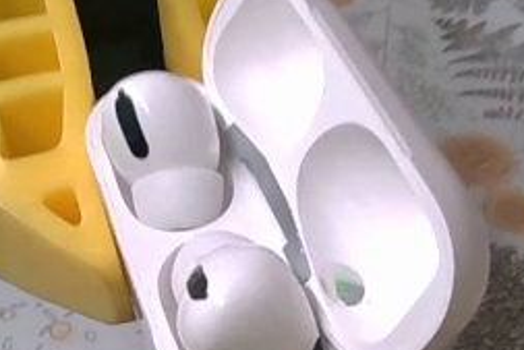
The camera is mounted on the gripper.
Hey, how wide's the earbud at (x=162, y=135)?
1.5 centimeters.

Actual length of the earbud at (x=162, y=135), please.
2.1 centimeters.

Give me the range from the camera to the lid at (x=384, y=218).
9.0 centimeters.

